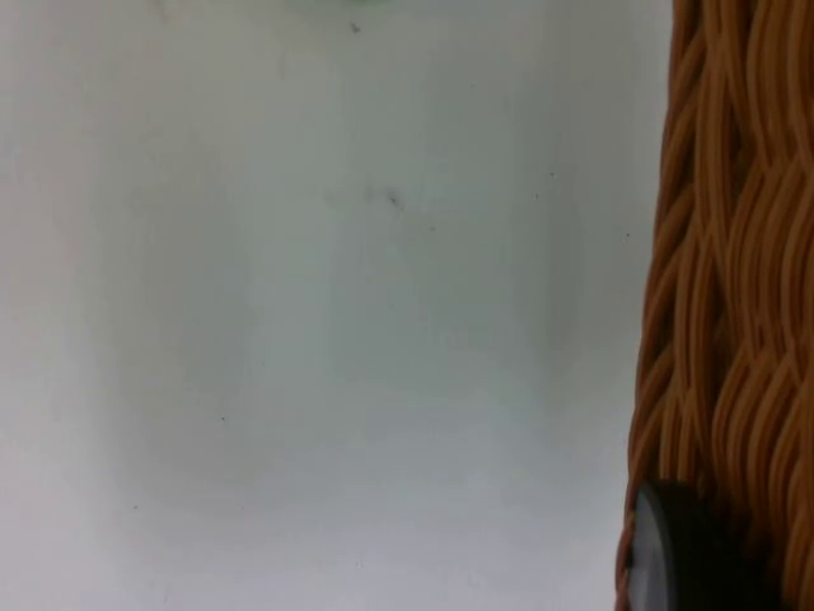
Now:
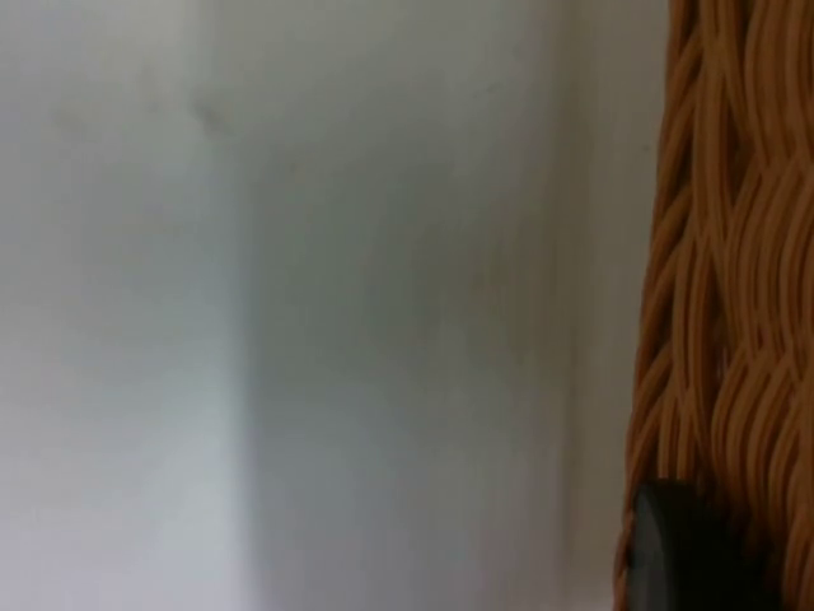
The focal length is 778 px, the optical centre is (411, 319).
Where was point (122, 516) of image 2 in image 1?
[330, 412]
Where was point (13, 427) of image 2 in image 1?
[285, 354]
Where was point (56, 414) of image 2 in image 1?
[306, 350]
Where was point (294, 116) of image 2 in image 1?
[433, 204]
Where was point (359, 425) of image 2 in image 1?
[455, 381]
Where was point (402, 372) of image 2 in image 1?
[481, 352]
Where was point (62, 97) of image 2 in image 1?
[326, 188]
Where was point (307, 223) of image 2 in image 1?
[435, 261]
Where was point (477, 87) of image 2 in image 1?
[530, 194]
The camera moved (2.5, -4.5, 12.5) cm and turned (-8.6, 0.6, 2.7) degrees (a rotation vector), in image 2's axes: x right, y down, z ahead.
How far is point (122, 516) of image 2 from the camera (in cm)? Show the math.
In image 1: (330, 412)
Lens distortion: small
With the camera's turn undone = (330, 412) rotated by (8.6, -0.6, -2.7) degrees = (324, 299)
Parallax in y = 299 − 516 = -217 px
Pixels from centre = 299 − 319 = -20 px
Depth = (focal length × move down − pixels from centre × move ahead) / parallax = (778 × (-4.5) − (-20) × 12.5) / (-217) = (-3501 − (-250)) / (-217) = -3251 / (-217) = 15.0 cm
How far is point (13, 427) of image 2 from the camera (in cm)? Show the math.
In image 1: (285, 354)
Lens distortion: small
With the camera's turn undone = (285, 354) rotated by (8.6, -0.6, -2.7) degrees = (275, 243)
Parallax in x = 275 − 13 = 262 px
Pixels from centre = 275 − 411 = -136 px
Depth = (focal length × move right − pixels from centre × move ahead) / parallax = (778 × 2.5 − (-136) × 12.5) / 262 = (1945 − (-1700)) / 262 = 3645 / 262 = 13.9 cm
